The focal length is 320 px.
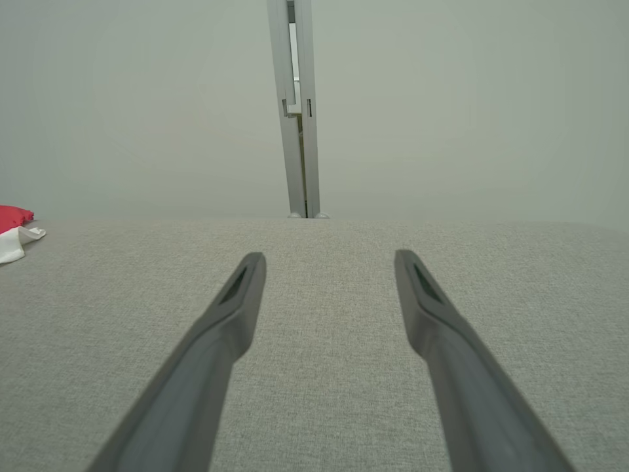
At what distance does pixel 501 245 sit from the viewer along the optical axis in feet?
1.257

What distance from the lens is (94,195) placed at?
34.38 inches

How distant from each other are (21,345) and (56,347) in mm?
37

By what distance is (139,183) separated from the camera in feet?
2.729

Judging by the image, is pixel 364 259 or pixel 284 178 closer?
pixel 364 259

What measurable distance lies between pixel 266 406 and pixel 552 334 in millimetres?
234

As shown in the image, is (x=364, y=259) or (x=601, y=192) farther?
(x=601, y=192)

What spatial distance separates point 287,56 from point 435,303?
2.209 feet

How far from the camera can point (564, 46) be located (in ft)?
1.813

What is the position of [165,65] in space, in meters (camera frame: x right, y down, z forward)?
(-0.313, -0.360, 0.680)

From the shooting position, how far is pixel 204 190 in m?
0.810

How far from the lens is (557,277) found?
326 millimetres

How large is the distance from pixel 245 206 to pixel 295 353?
60.3 centimetres

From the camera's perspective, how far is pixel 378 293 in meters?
0.311

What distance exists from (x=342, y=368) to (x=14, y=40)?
997mm

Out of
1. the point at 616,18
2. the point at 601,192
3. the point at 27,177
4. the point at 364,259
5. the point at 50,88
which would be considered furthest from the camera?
the point at 27,177

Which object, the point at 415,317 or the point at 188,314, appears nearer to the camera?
the point at 415,317

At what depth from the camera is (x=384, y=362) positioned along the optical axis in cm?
24.5

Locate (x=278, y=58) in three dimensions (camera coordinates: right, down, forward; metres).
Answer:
(-0.070, -0.353, 0.641)

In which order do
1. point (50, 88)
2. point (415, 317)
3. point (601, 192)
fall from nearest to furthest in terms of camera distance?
point (415, 317) → point (601, 192) → point (50, 88)

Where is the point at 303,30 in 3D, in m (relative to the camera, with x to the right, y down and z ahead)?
(-0.021, -0.391, 0.613)

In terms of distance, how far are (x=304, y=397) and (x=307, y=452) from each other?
0.115 ft

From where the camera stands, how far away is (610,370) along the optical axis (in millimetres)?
229
